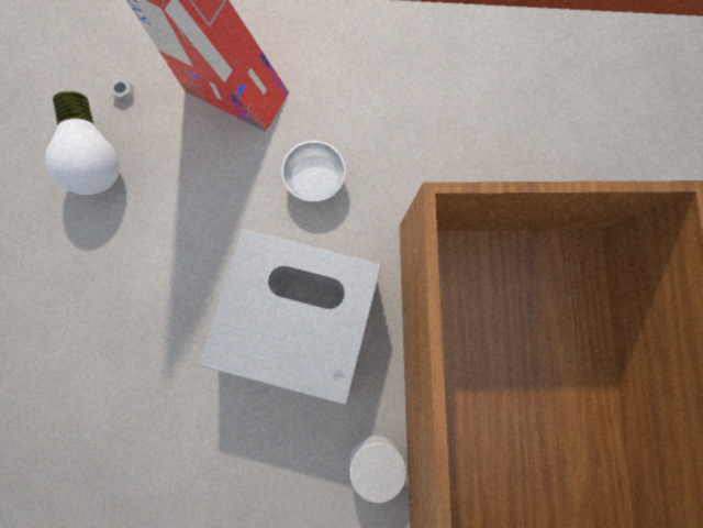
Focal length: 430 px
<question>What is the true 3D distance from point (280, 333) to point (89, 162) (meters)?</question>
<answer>about 0.195 m</answer>
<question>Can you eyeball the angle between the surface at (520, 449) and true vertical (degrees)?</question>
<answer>about 90°</answer>
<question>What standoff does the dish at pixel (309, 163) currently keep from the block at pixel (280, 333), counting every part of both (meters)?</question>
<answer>about 0.040 m</answer>
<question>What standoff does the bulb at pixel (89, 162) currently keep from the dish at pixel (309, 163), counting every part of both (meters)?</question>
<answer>about 0.131 m</answer>
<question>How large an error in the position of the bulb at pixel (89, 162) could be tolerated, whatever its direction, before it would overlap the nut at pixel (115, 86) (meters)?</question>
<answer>about 0.020 m</answer>
